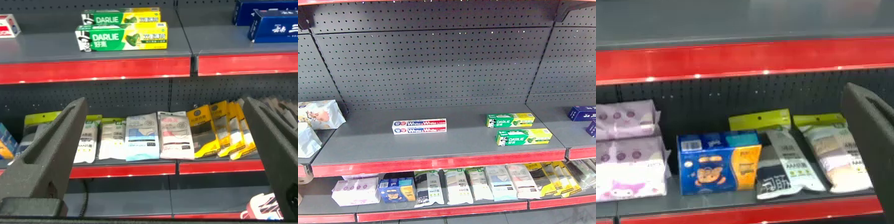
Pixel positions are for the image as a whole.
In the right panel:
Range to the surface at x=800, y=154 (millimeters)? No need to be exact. It's 808 millimetres away.
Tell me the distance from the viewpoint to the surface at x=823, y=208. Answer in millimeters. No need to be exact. About 769 millimetres.
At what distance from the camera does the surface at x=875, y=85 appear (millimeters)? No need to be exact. 938 millimetres from the camera.
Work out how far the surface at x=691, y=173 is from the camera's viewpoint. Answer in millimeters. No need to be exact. 675 millimetres.
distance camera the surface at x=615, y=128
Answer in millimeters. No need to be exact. It's about 713 millimetres away.
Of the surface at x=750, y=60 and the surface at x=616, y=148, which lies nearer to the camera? The surface at x=750, y=60, by the look of it.
